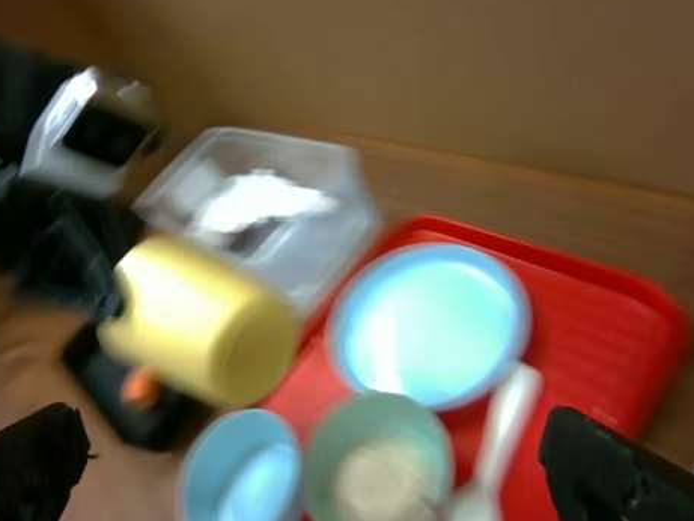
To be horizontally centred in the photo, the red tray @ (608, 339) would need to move left.
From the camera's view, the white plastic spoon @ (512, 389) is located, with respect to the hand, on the right.
